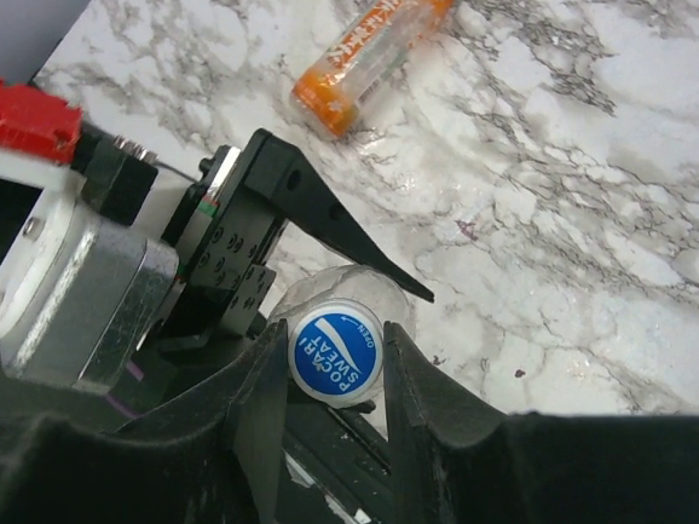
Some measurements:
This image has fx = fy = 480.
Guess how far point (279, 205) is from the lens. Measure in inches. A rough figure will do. 7
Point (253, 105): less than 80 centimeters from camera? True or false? true
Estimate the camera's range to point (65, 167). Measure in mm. 110
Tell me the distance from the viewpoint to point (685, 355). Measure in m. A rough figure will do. 0.41
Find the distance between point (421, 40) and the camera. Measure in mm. 485
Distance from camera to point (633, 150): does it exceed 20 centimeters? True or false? true
